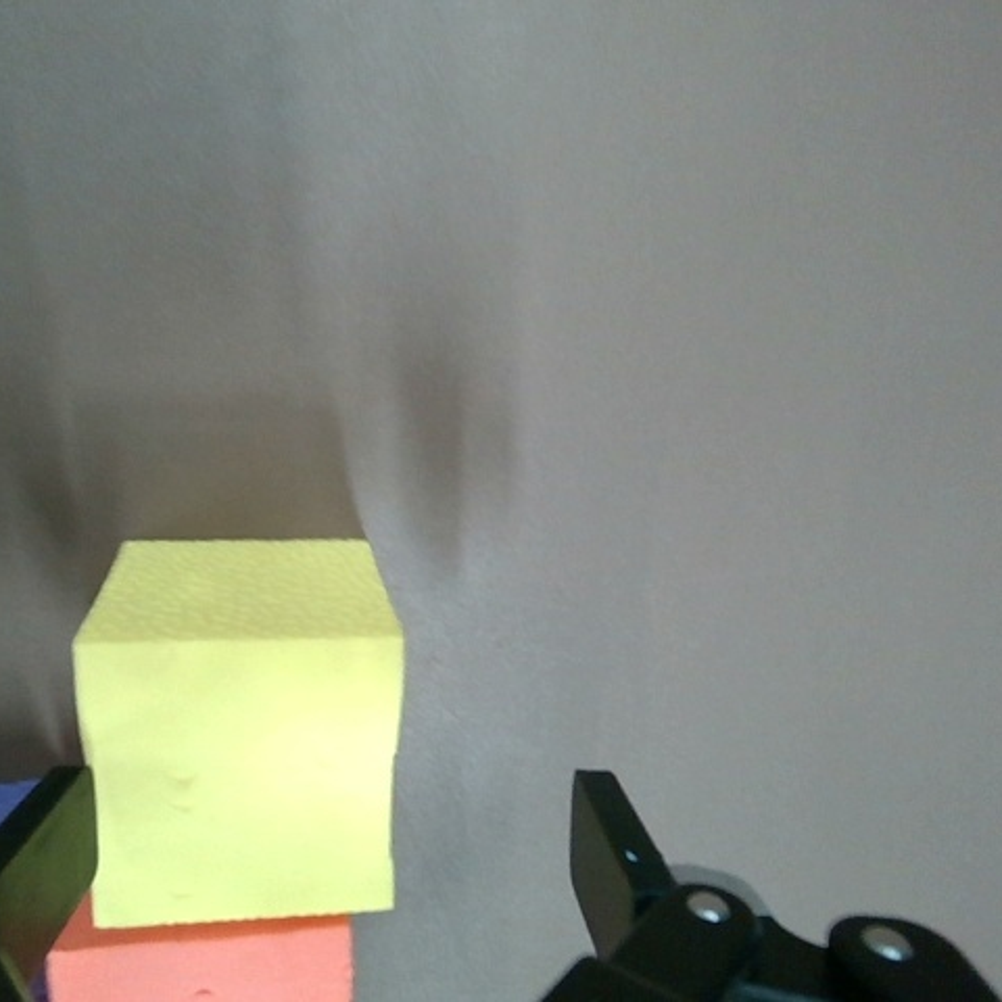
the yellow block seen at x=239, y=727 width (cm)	6
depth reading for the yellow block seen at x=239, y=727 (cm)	15
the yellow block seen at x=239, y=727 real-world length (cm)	8
